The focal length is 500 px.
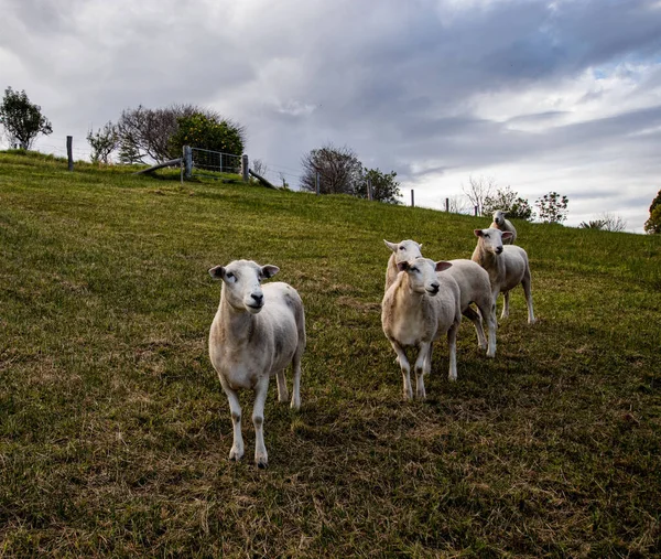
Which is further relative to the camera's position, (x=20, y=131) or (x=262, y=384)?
(x=20, y=131)

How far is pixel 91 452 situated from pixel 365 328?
4634 mm

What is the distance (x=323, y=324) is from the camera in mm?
7969

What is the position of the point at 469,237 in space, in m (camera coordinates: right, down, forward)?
(5.06, -1.52, 18.17)

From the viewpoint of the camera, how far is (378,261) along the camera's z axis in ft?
43.5

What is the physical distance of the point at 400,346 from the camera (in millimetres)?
5719

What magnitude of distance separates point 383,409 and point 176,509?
2.35 m

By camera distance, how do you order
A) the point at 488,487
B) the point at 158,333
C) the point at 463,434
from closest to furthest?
the point at 488,487
the point at 463,434
the point at 158,333

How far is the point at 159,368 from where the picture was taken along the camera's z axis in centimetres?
590

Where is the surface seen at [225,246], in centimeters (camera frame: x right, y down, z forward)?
(-278, -87, 1321)

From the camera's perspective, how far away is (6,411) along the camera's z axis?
15.6ft

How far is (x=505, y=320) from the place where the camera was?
900 cm

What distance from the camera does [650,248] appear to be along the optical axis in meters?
18.7

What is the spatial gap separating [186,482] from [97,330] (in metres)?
3.82

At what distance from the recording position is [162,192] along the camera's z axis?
21047 millimetres

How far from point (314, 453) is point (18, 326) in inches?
188

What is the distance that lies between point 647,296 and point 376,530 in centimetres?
1081

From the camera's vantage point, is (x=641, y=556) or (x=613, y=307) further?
(x=613, y=307)

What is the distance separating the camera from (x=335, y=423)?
16.1 feet

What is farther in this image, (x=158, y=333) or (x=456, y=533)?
(x=158, y=333)

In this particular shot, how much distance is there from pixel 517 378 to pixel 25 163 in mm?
27422

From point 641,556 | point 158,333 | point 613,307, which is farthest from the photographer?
point 613,307

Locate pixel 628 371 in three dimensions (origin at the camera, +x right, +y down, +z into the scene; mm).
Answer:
(3887, 1193, 6523)
